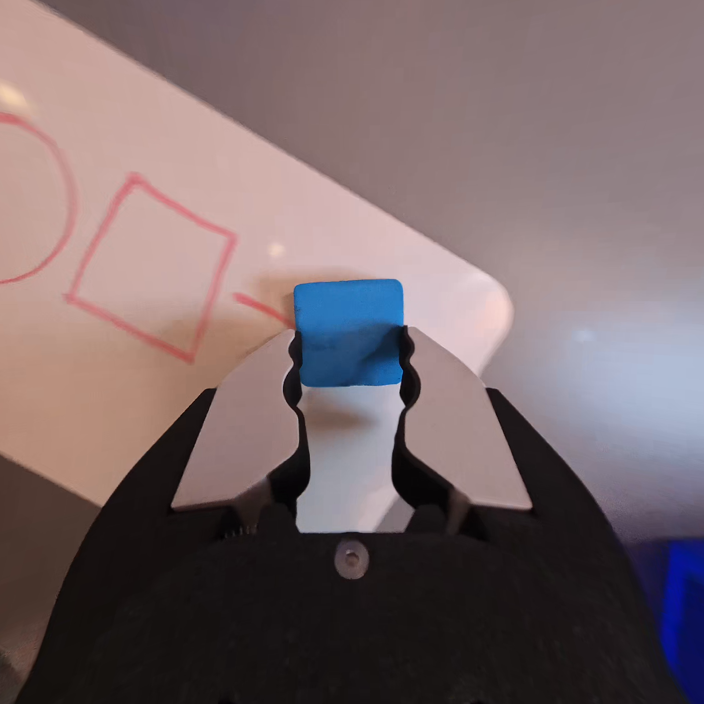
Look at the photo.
farthest of the point at (11, 172) and the point at (663, 14) = point at (11, 172)
farthest of the point at (613, 121) and the point at (345, 652) = point at (613, 121)
camera range to the point at (203, 242) (millimetres) = 155
viewer distance to the point at (133, 264) (millimetres) = 158
direct distance the point at (19, 219)–the point at (11, 172) (millimetres) = 23
depth at the point at (19, 219) (millimetres) = 156
